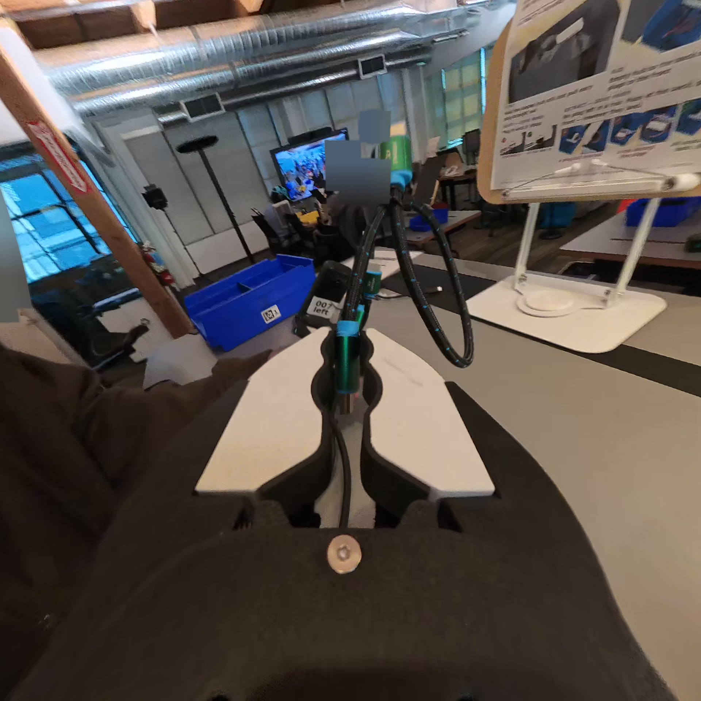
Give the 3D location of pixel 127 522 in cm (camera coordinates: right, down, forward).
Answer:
(-4.4, 3.4, 5.8)

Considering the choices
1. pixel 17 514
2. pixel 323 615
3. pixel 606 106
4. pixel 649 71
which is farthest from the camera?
pixel 606 106

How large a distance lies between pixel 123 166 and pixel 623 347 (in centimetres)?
694.7

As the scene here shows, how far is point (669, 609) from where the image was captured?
7.16 inches

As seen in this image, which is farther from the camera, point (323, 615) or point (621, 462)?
point (621, 462)

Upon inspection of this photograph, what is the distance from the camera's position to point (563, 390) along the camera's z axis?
331 millimetres

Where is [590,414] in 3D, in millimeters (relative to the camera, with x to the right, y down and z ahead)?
(244, 65, 299)

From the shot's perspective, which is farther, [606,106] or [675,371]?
[606,106]

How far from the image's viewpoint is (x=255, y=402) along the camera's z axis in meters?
0.087

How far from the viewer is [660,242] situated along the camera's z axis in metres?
1.309

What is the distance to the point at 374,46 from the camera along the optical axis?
4778 millimetres

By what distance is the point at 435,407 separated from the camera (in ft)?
0.278

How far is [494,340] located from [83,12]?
5.522m

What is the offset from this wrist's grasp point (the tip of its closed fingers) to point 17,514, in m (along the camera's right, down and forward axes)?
(-0.282, 0.148, 0.105)

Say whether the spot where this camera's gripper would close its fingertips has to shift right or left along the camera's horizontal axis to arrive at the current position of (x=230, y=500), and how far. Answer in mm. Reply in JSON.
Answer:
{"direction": "left", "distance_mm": 24}

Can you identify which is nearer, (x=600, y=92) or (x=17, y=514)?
(x=17, y=514)

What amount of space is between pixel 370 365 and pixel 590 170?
1.533ft

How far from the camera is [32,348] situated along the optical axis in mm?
2899

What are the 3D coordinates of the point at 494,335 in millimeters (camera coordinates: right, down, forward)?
(217, -23, 443)

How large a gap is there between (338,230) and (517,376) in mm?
2446

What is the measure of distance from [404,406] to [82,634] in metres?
0.074

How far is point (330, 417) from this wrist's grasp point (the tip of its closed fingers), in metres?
0.244

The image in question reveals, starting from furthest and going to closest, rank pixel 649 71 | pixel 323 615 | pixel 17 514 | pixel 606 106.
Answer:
1. pixel 606 106
2. pixel 649 71
3. pixel 17 514
4. pixel 323 615

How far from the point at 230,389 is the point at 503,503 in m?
0.078

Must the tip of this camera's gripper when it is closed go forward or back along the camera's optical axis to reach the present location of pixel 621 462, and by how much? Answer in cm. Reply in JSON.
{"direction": "forward", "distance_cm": 11.1}

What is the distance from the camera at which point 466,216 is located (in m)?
2.585

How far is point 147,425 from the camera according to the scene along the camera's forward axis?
15.17 inches
